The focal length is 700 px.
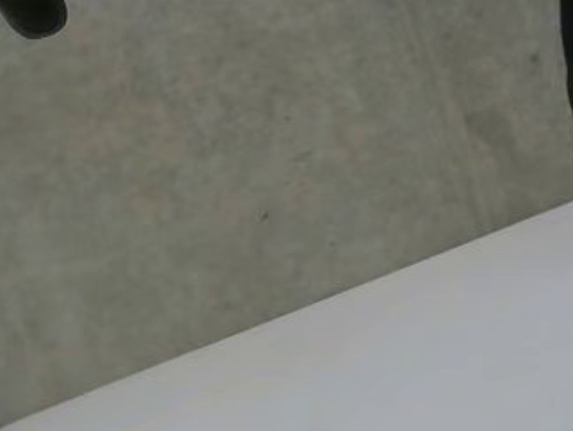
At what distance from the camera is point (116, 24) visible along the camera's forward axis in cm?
64.7

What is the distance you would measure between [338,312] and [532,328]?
0.220m

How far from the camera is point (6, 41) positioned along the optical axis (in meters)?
0.641

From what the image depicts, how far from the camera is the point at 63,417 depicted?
65.1 cm

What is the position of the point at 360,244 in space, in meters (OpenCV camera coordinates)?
(0.075, 0.029, 0.702)

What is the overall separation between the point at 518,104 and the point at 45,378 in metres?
0.543

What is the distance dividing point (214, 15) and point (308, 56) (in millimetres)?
97

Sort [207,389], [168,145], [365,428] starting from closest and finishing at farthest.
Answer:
[365,428]
[207,389]
[168,145]

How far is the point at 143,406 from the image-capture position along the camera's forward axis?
1.953 feet

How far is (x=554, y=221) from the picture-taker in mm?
673

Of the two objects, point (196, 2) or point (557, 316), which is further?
point (196, 2)

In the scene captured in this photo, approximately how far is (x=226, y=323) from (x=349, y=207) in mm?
168

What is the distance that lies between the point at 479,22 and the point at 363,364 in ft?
1.208

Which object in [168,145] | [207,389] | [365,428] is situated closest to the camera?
[365,428]

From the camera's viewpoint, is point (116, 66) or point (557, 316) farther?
point (116, 66)

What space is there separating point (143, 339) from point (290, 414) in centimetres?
26.4

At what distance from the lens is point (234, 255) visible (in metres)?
0.692

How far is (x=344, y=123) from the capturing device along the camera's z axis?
68.2 centimetres

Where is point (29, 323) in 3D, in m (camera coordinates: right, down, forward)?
(-0.247, 0.104, 0.683)

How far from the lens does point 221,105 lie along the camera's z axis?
2.192 ft

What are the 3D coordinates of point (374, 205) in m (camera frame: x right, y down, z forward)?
(0.088, -0.010, 0.698)

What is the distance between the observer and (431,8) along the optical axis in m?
0.672

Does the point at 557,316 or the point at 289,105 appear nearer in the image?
the point at 557,316
